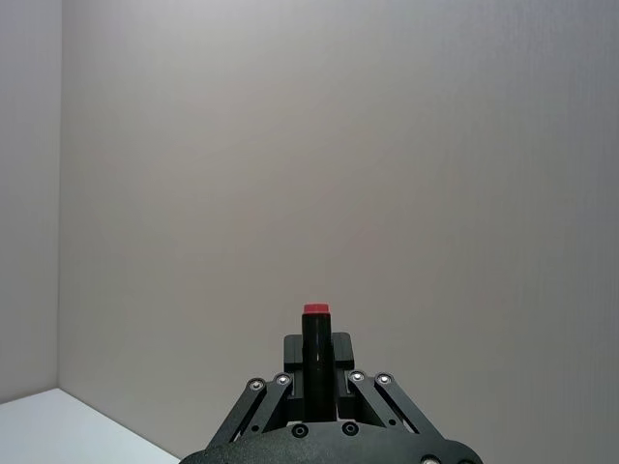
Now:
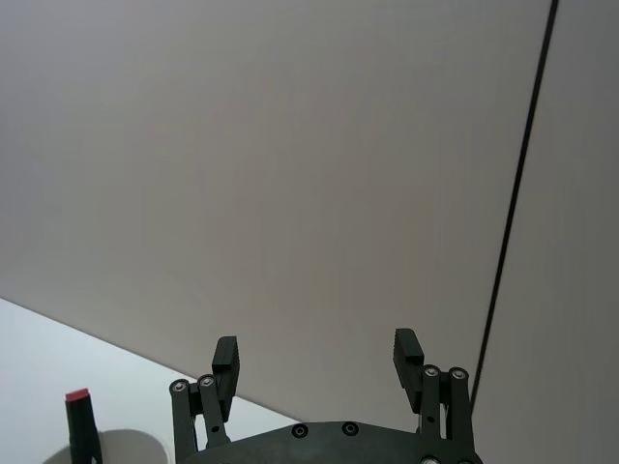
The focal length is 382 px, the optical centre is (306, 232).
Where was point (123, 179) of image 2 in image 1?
[257, 291]
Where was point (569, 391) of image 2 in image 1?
out of view
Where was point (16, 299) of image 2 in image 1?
[120, 418]
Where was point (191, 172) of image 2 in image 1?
[339, 284]
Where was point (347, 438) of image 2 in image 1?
on the gripper
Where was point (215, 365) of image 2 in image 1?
on the gripper
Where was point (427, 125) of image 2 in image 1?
out of view
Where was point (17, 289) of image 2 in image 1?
[123, 407]
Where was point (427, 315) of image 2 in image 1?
out of view
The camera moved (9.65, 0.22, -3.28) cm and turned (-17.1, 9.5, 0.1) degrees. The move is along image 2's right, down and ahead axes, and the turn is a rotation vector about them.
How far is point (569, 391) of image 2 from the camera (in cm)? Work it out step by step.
Match in image 1: out of view, so can't triangulate
Depth ≈ 30.1 cm
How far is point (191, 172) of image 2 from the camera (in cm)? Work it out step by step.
Match in image 1: (339, 284)
Lens distortion: small
Without the rotation = (339, 284) rotated by (17.1, -9.5, -0.1) degrees = (275, 169)
Disparity in x = 275 − 191 = 84 px
Pixels from centre = 275 − 306 = -31 px
Depth = (focal length × move right − pixels from centre × move ahead) / disparity = (382 × 9.65 − (-31) × (-3.28)) / 84 = (3686.3 − 101.68) / 84 = 3584.62 / 84 = 42.7 cm
